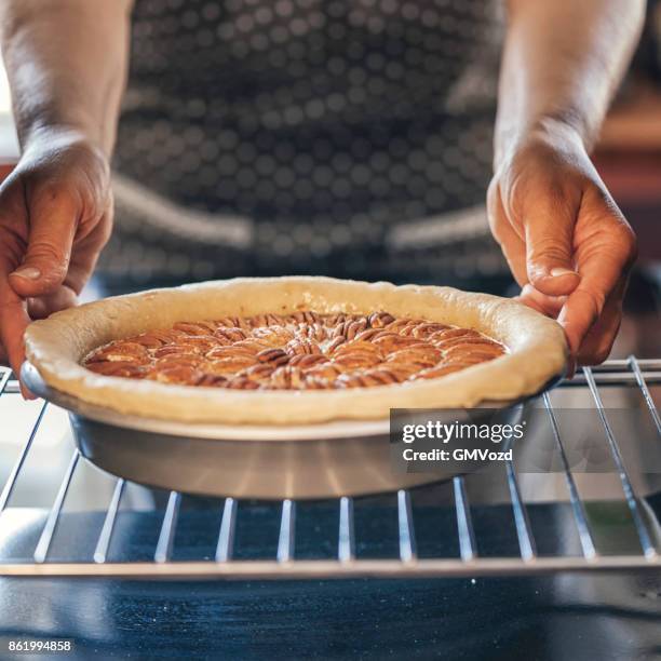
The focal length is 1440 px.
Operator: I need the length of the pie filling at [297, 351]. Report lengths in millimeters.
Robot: 225 mm
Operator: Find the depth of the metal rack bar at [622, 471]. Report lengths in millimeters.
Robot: 697 mm
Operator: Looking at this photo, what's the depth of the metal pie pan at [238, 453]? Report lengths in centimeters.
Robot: 64.8 cm
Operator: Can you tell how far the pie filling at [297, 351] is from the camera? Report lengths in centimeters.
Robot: 76.8 cm
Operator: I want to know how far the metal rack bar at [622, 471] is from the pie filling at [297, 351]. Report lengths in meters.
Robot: 0.183 m
